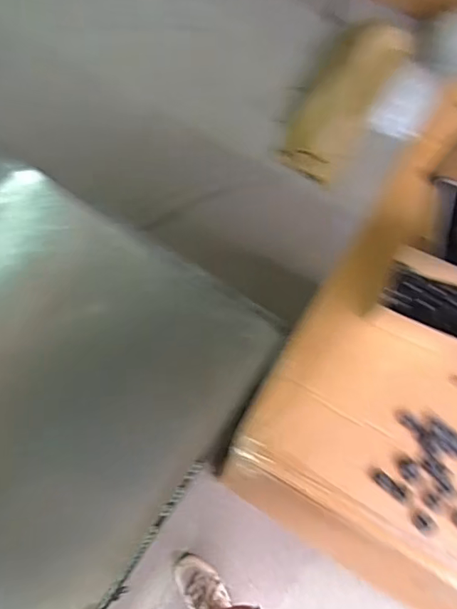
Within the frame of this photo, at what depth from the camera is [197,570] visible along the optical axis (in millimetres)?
1199

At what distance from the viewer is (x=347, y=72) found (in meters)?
1.68

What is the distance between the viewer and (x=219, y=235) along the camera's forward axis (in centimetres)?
178.5

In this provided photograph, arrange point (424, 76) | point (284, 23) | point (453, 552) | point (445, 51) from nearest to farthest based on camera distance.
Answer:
point (453, 552)
point (424, 76)
point (284, 23)
point (445, 51)

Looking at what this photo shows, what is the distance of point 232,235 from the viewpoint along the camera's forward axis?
5.857ft

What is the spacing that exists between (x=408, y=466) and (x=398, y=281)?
0.741ft

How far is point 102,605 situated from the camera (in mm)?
584

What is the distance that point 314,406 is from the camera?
1.888 ft

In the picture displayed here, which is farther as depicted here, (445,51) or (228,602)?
(445,51)

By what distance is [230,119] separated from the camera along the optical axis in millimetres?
1718

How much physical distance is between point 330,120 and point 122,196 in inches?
30.94

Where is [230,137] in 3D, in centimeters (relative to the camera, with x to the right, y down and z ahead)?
(0.6, -59.2, 172.0)

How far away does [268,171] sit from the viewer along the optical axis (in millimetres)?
1708

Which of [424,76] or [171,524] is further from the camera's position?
[424,76]

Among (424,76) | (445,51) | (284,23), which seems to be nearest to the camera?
(424,76)

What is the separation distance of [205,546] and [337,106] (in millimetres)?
1462

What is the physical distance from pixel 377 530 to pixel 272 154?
141.3 centimetres

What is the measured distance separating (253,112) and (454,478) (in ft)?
4.84

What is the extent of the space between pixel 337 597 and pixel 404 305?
979mm

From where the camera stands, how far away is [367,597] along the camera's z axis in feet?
4.00

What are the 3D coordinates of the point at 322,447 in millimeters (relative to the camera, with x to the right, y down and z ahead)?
(107, 164, 555)

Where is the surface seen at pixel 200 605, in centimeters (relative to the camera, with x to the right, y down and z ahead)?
(-6.7, 72.1, 116.1)
